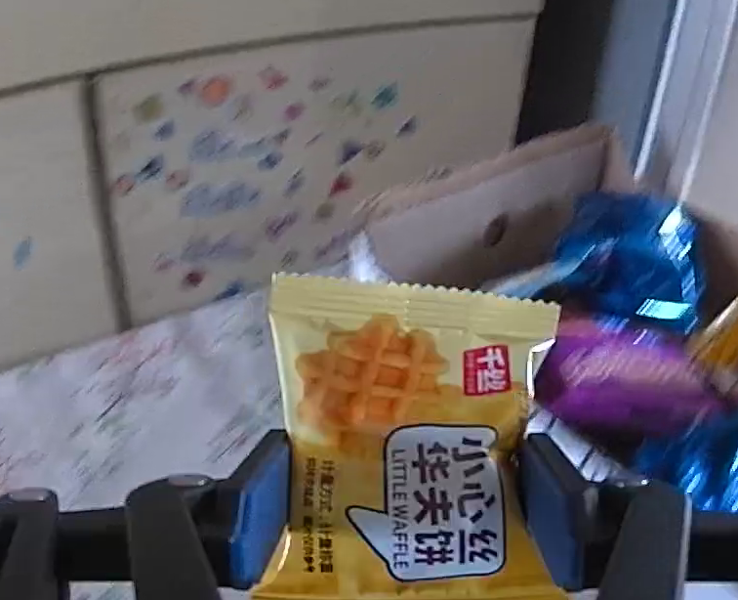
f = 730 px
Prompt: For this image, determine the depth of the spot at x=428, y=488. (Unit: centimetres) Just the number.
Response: 13.5

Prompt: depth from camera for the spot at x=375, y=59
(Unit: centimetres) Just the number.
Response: 37.6

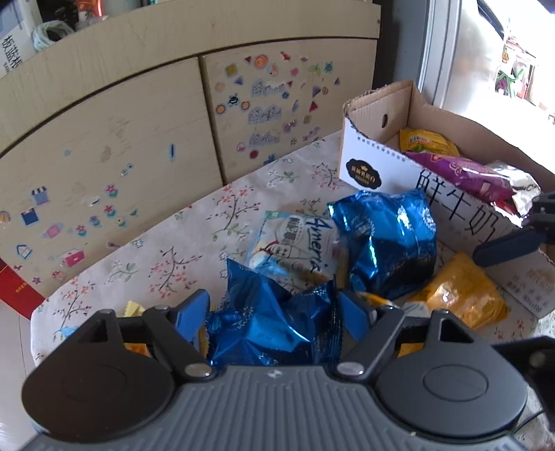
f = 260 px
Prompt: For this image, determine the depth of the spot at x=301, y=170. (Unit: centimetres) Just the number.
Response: 29.6

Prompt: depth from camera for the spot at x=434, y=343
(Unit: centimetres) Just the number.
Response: 6.4

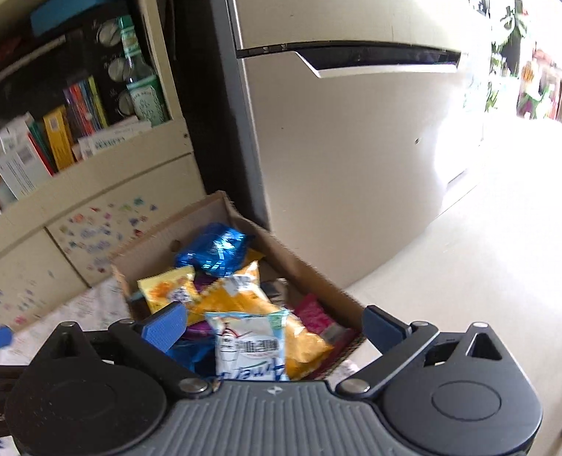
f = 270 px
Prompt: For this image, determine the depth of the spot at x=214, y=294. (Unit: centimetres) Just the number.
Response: 24.8

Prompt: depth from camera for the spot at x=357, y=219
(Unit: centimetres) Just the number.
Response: 52.9

